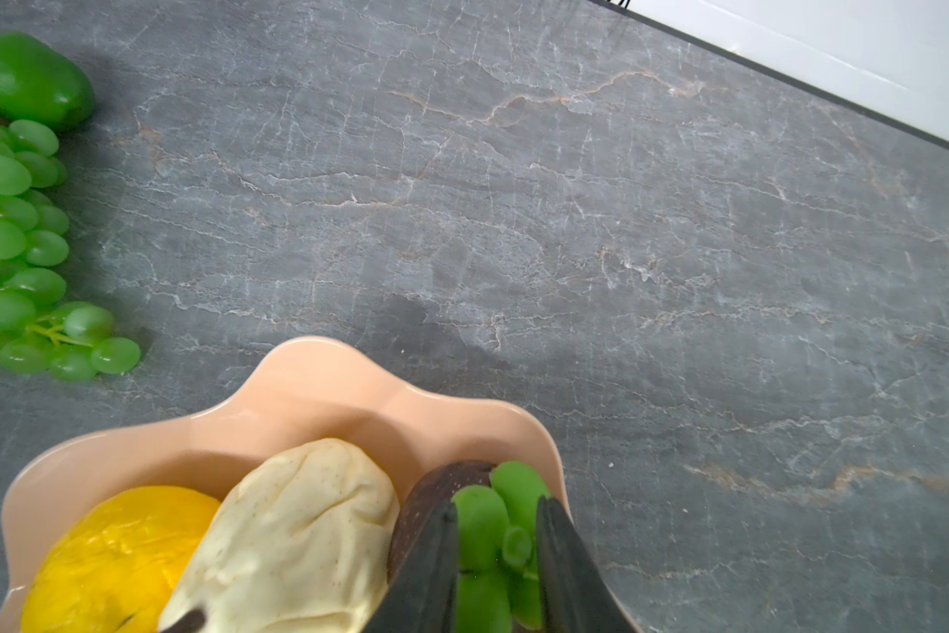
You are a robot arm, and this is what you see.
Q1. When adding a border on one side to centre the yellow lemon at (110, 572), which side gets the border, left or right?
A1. Left

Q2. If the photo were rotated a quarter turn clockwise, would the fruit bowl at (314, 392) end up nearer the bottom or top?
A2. Top

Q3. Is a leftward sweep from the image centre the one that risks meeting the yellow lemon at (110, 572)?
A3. Yes

